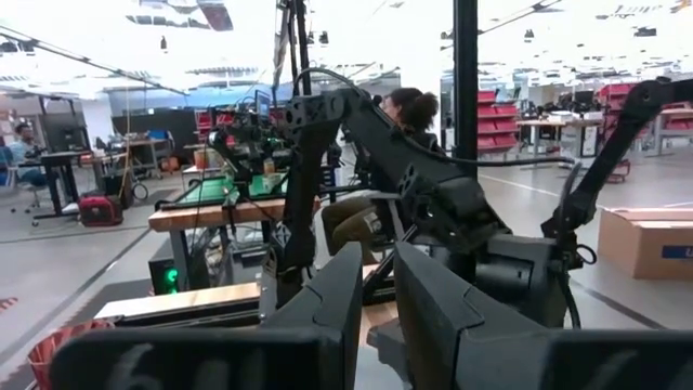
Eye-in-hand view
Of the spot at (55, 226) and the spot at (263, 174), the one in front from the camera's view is the spot at (263, 174).
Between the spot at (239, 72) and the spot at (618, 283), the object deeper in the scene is the spot at (239, 72).
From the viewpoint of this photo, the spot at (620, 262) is 8.7 ft away.
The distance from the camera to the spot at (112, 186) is 16.7 ft.
